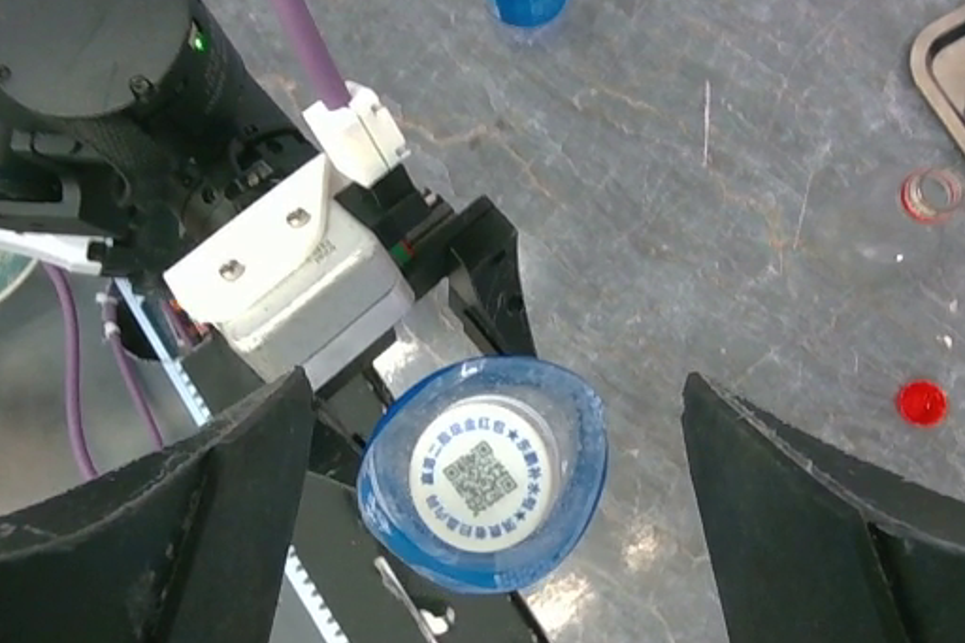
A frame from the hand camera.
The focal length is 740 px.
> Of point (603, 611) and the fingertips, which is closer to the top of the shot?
the fingertips
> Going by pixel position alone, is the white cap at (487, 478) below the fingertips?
yes
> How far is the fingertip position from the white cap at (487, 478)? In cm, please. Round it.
2
